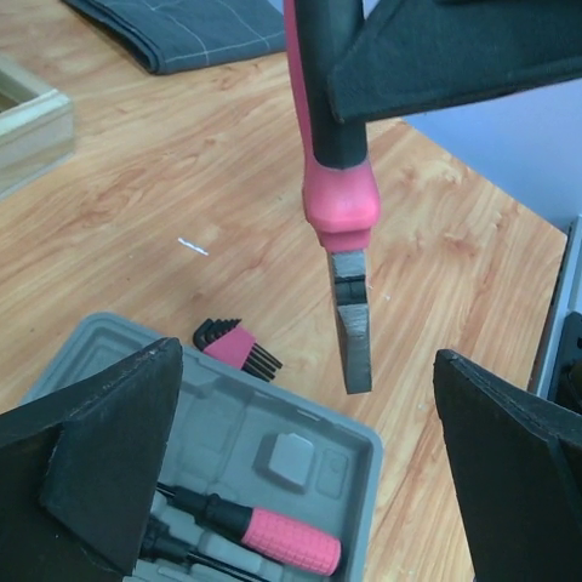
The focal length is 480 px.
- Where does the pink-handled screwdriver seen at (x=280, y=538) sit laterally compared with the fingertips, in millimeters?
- 13 millimeters left.
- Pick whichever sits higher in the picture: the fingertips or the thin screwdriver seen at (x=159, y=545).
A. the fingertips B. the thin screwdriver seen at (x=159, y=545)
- A.
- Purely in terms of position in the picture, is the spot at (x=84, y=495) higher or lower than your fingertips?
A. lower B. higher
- A.
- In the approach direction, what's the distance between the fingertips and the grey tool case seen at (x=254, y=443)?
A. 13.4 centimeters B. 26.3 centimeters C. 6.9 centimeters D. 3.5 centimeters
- D.
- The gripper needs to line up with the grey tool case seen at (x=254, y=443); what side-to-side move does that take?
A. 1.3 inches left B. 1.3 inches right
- A.
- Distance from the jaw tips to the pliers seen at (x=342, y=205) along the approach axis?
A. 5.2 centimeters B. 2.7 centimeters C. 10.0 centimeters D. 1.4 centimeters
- B.
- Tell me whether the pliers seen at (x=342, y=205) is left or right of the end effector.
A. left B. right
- B.
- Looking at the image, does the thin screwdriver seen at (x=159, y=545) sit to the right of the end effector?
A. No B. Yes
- A.
